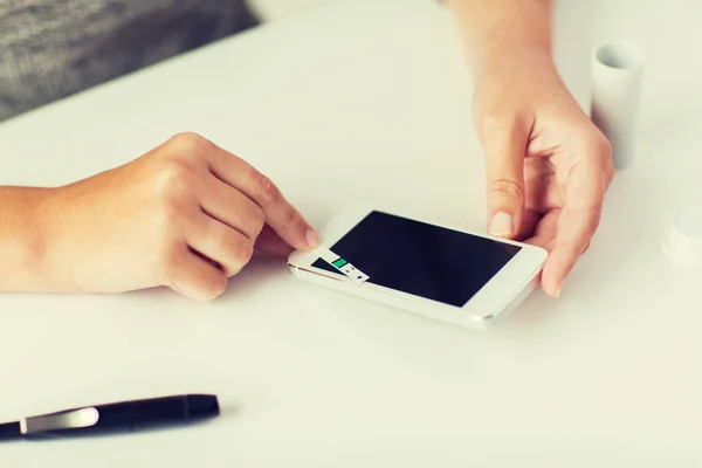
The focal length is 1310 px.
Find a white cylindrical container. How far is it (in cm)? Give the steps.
Location: (618, 96)
Endpoints: (616, 41), (620, 169)
Span in the image = sqrt((620 - 616)^2 + (169 - 41)^2) = 128 px
Real span ≈ 7.3 cm
Distance from the camera = focal length * real span / span in the image = 1310 * 7.3 / 128 = 74.7 cm
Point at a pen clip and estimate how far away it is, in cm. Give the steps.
Location: (60, 421)
Endpoints: (20, 427), (98, 415)
Span in the image = sqrt((98 - 20)^2 + (427 - 415)^2) = 79 px
Real span ≈ 3.8 cm
Distance from the camera = focal length * real span / span in the image = 1310 * 3.8 / 79 = 63.0 cm
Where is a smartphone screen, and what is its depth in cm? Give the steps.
Location: (422, 257)
Endpoints: (334, 246), (500, 269)
Span in the image = sqrt((500 - 334)^2 + (269 - 246)^2) = 168 px
Real span ≈ 8.8 cm
Distance from the camera = focal length * real span / span in the image = 1310 * 8.8 / 168 = 68.6 cm
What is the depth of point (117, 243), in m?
0.70
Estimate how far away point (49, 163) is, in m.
0.82
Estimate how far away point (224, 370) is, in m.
0.67
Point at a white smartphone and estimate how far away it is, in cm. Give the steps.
Location: (424, 267)
Endpoints: (293, 253), (534, 283)
Span in the image = sqrt((534 - 293)^2 + (283 - 253)^2) = 243 px
Real span ≈ 12.6 cm
Distance from the camera = focal length * real span / span in the image = 1310 * 12.6 / 243 = 67.9 cm
